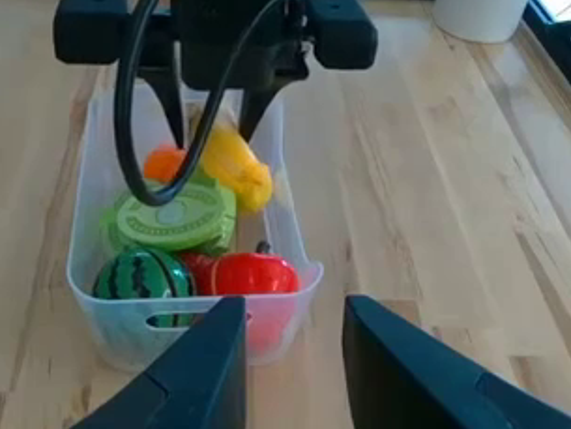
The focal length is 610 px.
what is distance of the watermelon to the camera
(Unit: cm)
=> ~34.0 cm
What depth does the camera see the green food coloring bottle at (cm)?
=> not found
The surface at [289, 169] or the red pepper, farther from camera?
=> the surface at [289, 169]
